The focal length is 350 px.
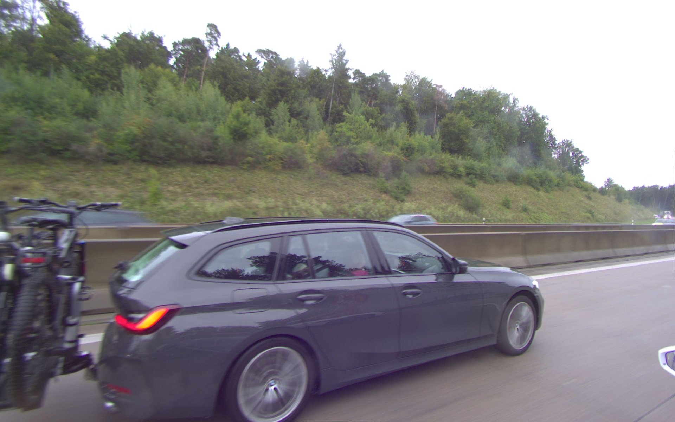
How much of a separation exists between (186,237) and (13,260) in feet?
3.87

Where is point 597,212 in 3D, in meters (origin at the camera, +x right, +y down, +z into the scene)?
(52.02, -0.23, 70.09)

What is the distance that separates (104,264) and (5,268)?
780 millimetres

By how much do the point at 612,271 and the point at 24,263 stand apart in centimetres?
1190

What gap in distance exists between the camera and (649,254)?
1394 cm

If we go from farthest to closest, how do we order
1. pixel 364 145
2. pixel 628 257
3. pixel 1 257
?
1. pixel 364 145
2. pixel 628 257
3. pixel 1 257

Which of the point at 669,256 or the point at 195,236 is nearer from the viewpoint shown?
the point at 195,236

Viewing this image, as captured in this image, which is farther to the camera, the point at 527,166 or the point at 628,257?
the point at 527,166

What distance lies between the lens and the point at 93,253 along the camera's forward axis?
89.6 inches

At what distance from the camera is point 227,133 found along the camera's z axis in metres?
35.7

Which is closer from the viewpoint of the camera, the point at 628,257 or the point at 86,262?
the point at 86,262

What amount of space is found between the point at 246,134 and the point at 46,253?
3482 centimetres

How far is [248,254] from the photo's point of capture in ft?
8.10

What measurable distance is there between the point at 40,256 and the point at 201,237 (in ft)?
3.28

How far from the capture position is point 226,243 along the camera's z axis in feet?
7.92

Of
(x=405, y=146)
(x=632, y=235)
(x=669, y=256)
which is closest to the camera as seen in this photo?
(x=669, y=256)

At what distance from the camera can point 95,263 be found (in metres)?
2.23

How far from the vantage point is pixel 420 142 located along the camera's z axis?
6897 cm

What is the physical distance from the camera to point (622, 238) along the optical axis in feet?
46.7

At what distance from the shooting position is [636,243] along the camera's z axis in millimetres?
15042

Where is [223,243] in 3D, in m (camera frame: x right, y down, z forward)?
(-0.81, 0.20, 2.41)

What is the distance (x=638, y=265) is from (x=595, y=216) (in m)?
73.8

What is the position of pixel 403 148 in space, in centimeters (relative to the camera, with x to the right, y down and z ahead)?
(898, -890, 4926)
